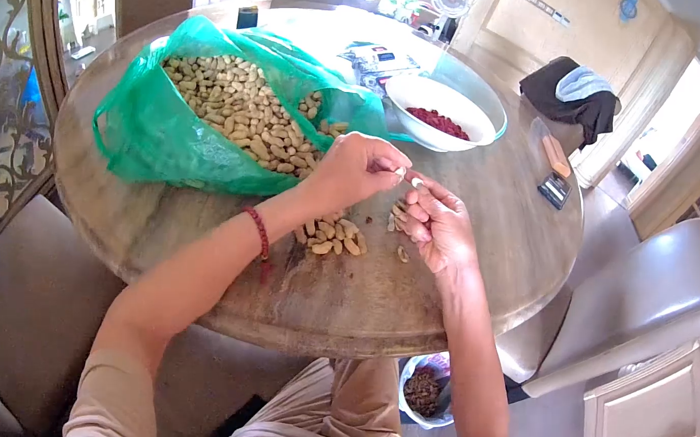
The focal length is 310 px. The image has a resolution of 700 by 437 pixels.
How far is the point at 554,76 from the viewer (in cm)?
111.1

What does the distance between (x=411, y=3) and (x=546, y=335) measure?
2886mm

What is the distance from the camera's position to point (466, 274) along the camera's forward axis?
30.4 centimetres

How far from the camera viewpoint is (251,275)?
32.2cm

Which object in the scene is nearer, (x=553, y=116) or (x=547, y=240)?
(x=547, y=240)

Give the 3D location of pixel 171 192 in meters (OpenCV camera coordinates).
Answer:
(-0.235, -0.039, 0.365)

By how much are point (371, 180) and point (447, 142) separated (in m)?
0.213

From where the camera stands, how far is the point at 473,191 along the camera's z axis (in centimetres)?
51.7

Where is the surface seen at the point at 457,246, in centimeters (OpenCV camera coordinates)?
(11.0, 2.8, 30.7)

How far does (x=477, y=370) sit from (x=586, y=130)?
1.195m

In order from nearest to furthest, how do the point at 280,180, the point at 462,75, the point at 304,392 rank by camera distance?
the point at 280,180 < the point at 304,392 < the point at 462,75

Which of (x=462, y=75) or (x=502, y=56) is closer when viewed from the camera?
(x=462, y=75)

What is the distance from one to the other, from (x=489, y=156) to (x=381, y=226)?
1.194 ft

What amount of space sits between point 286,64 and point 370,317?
0.343m

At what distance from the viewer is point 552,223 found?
20.86 inches

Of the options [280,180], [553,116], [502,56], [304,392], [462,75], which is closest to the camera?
[280,180]

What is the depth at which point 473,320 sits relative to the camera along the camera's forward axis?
0.991 feet

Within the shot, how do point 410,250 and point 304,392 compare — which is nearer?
point 410,250

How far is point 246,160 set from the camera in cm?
33.4

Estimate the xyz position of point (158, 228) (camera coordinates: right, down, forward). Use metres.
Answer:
(-0.229, 0.008, 0.323)

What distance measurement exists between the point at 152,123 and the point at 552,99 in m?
1.419

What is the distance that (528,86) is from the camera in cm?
122.7

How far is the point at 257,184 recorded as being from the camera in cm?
35.0
